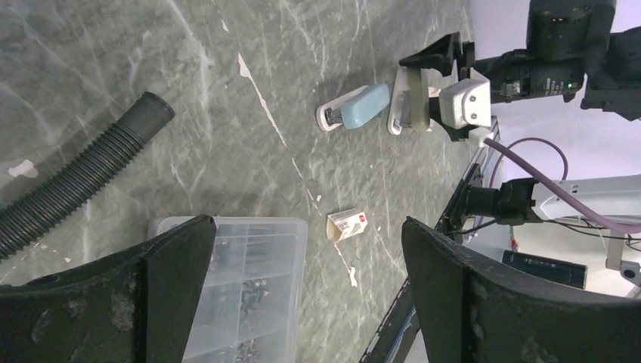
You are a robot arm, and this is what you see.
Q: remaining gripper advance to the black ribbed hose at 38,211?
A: About 0.9 inches, forward only.
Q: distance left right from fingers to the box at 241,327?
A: It comes to 2.3 inches left.
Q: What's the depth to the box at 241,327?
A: Depth: 10.5 inches.
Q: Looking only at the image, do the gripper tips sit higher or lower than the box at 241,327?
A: In the image, the gripper tips appear higher than the box at 241,327.
